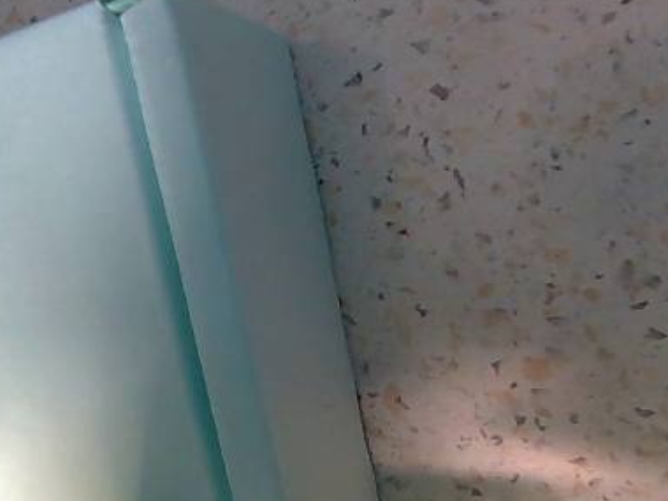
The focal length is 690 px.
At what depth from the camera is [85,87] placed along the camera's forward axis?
8.6 cm

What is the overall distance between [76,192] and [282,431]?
0.041m

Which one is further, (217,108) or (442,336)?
(442,336)

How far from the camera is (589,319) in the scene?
10.5 centimetres

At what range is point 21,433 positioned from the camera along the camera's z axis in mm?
97

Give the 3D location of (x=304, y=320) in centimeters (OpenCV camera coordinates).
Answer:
(-0.5, 1.1, 10.4)

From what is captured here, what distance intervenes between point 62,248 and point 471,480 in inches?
2.97

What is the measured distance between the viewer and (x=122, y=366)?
0.295ft

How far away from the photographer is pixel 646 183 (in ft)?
0.328

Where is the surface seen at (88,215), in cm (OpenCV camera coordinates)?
(-3.2, -0.5, 8.8)

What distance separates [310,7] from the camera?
0.113 meters

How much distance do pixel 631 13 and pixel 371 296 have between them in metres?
0.056

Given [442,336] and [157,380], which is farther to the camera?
[442,336]

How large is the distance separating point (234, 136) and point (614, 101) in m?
0.053

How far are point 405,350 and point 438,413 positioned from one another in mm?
12

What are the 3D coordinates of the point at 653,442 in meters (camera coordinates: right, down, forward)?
(0.048, 0.029, 0.104)

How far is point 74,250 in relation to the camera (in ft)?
0.294

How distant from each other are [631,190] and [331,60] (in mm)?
50

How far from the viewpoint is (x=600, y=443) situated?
0.107 meters

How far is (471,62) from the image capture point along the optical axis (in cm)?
10.6
